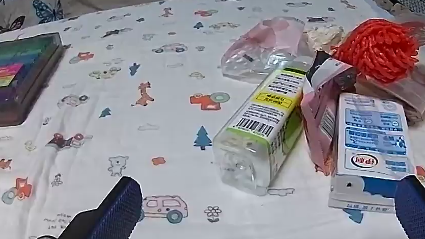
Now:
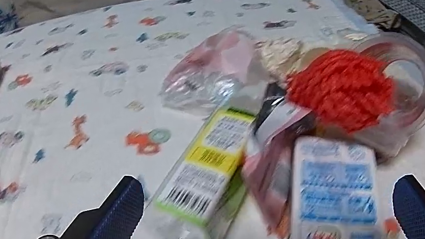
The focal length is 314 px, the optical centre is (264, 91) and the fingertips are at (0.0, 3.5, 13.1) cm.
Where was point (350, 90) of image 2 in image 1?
[383, 46]
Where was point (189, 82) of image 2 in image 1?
[247, 55]
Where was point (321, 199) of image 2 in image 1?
[362, 135]
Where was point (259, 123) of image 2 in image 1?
[312, 73]
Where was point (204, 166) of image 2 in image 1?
[267, 105]
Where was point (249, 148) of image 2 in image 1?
[305, 89]
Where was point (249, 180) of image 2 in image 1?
[306, 110]
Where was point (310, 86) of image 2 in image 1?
[352, 45]
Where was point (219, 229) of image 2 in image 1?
[277, 157]
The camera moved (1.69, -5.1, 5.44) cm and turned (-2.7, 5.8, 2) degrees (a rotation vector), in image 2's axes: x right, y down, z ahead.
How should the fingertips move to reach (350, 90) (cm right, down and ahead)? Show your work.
In image 1: (383, 46)
Lens distortion: small
Corrected for the turn = (383, 46) rotated by (2.7, -5.8, -2) degrees = (347, 29)
Parallax in y = 29 - 90 = -61 px
Pixels from centre = 29 - 91 = -62 px
Depth = (focal length * move down - pixels from centre * move ahead) / parallax = (314 * (-5.1) - (-62) * 5.44) / (-61) = (-1601.4 - (-337.28)) / (-61) = -1264.12 / (-61) = 20.7 cm
Right of the camera = (x - centre x) * depth / focal length = (350 - 264) * 20.7 / 314 = 5.7 cm
Down from the camera = (y - centre y) * depth / focal length = (90 - 91) * 20.7 / 314 = -0.1 cm
Offset = (right, down, depth) - fingertips = (5.7, -0.1, 20.7) - (0.0, 3.5, 13.1) = (5.7, -3.6, 7.6) cm
Would closing now pinch that exact spot? no
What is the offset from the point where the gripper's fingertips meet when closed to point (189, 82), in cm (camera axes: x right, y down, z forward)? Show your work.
In image 1: (247, 55)
Lens distortion: small
Corrected for the turn = (247, 55) rotated by (2.7, -5.8, -2) degrees = (213, 41)
Parallax in y = 41 - 82 = -41 px
Pixels from centre = 41 - 91 = -50 px
Depth = (focal length * move down - pixels from centre * move ahead) / parallax = (314 * (-5.1) - (-50) * 5.44) / (-41) = (-1601.4 - (-272)) / (-41) = -1329.4 / (-41) = 32.4 cm
Right of the camera ≈ -7.9 cm
Down from the camera ≈ -0.9 cm
Offset = (right, down, depth) - fingertips = (-7.9, -0.9, 32.4) - (0.0, 3.5, 13.1) = (-7.9, -4.4, 19.3) cm
Would closing now pinch that exact spot? no
